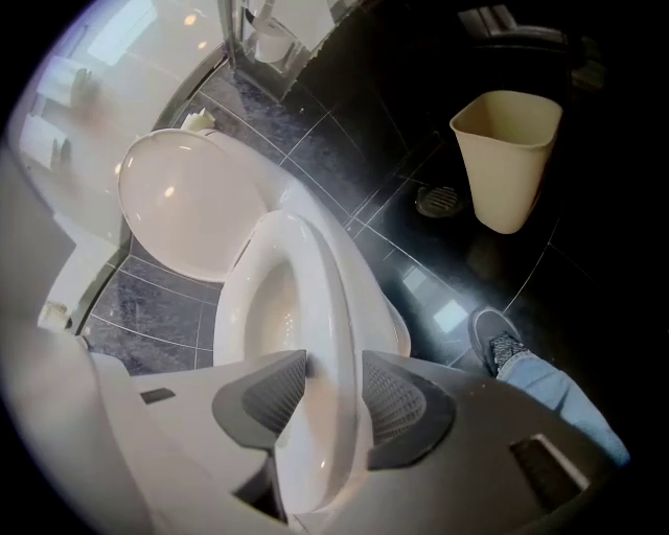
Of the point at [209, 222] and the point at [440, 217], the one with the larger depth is the point at [440, 217].
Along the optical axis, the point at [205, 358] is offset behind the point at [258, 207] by 0.095 m.
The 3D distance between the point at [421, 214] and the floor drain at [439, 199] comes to 0.096 m.
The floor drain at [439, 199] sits 0.508 m from the camera.
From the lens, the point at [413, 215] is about 0.562 m away.
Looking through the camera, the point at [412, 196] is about 0.592 m away.
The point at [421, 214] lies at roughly 0.539 m from the camera.
